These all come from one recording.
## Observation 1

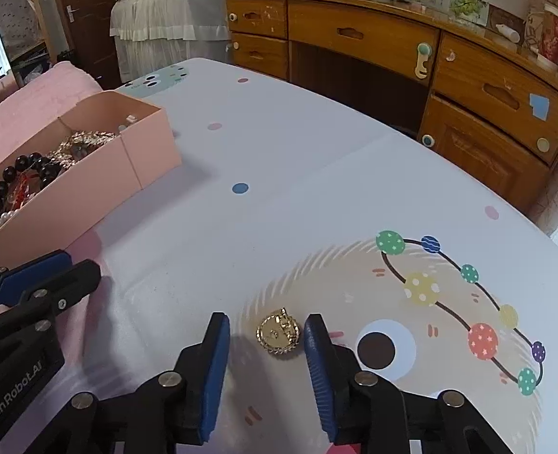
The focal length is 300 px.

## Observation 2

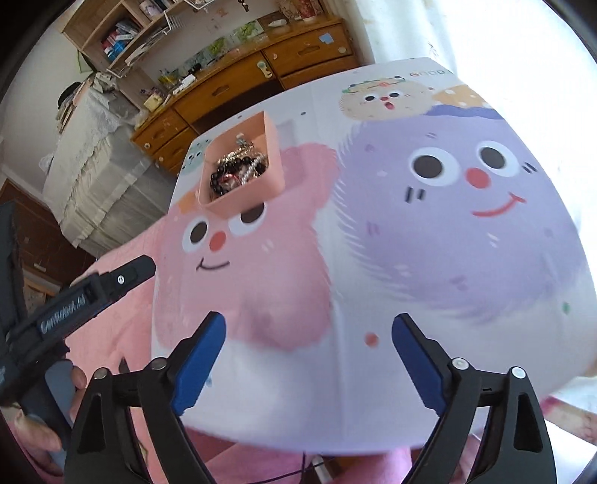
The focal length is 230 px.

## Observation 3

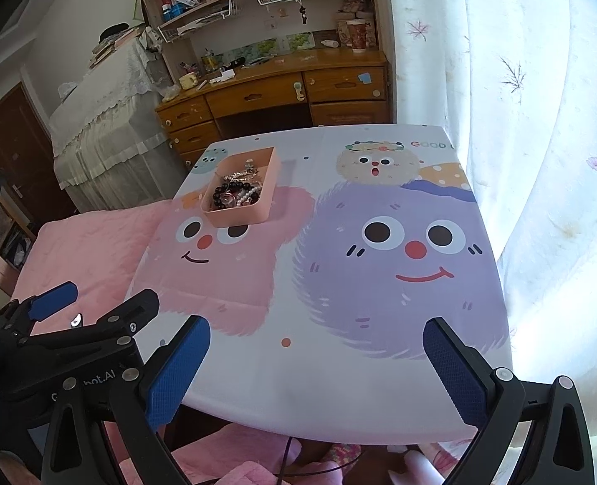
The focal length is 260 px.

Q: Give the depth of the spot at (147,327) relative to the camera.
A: Estimated at 38.7 cm.
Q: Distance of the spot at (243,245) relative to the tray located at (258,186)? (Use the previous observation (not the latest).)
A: ~8.8 cm
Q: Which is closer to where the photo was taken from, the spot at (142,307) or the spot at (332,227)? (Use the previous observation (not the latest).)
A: The spot at (332,227) is nearer the lens.
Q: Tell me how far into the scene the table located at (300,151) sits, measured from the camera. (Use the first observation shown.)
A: 22.1 cm from the camera.
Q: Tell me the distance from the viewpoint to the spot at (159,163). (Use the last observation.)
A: Looks like 138.5 cm.
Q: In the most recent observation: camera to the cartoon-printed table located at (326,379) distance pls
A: I'd estimate 28.3 cm.
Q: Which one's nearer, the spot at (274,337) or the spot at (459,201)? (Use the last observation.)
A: The spot at (274,337) is nearer the lens.
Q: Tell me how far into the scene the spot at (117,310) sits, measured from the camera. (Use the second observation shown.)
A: It's about 66.4 cm away.
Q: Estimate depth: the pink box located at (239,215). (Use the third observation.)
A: The depth is 45.4 cm.
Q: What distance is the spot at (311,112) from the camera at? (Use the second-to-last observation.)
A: Somewhere near 40.8 cm.
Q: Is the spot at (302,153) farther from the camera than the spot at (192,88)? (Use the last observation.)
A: No
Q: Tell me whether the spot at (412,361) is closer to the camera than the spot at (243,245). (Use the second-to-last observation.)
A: Yes
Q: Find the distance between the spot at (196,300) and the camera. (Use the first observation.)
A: It's about 14.2 cm away.
